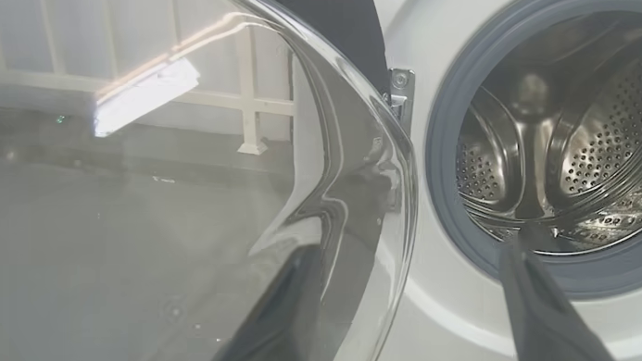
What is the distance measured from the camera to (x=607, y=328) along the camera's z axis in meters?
0.46

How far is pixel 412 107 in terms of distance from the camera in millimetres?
406

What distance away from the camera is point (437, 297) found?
48.9 cm

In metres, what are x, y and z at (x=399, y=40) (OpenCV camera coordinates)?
(0.066, -0.119, 0.385)

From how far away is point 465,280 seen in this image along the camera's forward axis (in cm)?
47.6

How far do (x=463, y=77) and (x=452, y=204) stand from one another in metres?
0.13

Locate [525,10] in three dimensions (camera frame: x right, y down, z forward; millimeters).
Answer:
(166, -140, 351)

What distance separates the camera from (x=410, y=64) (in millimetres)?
393

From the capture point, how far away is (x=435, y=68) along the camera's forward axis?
0.39 metres

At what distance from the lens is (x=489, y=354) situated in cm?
48.7

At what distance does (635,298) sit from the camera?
17.46 inches

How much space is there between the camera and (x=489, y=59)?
1.230 ft

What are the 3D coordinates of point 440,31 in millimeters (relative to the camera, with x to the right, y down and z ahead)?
(99, -126, 376)
